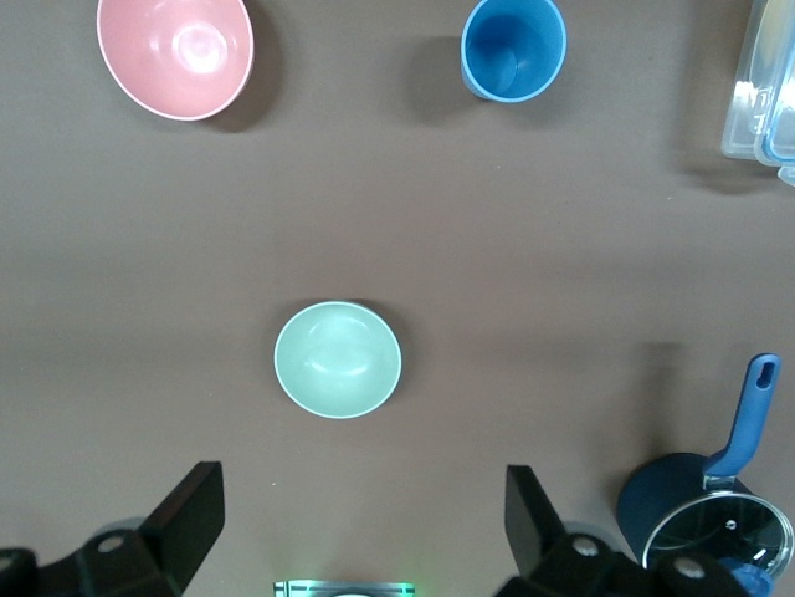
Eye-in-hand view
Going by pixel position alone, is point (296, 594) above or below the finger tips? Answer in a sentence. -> Point (296, 594) appears below the finger tips in the picture.
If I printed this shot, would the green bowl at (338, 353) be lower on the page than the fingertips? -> No.
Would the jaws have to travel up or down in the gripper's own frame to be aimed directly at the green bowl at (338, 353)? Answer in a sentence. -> The gripper should go down.
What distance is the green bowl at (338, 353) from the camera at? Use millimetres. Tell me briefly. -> Depth: 561 mm.
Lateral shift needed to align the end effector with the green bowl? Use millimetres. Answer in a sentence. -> I'd say 58 mm left.
